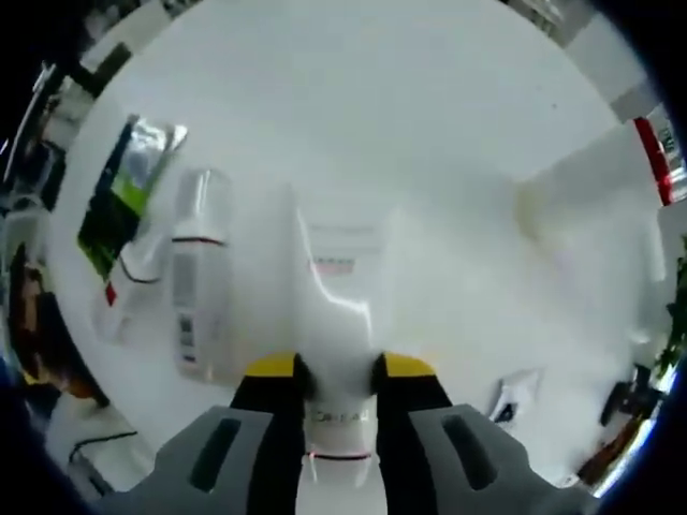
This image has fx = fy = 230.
> Quick one: the spot at (195, 344) or the spot at (531, 248), which is farther out from the camera?
Looks like the spot at (531, 248).
> Please give distance of the spot at (354, 68) from the spot at (481, 312).
Roughly 8.3 inches in a straight line.
> What distance is the spot at (509, 329) from the camera at?
About 5.1 inches from the camera.
> Next: the spot at (348, 297) or the spot at (526, 260), which is closer to the camera?
Pretty sure it's the spot at (348, 297).
> How far back from the lens is the spot at (481, 312)?
5.1 inches.
> depth of the spot at (354, 68)
Estimated at 5.6 inches.
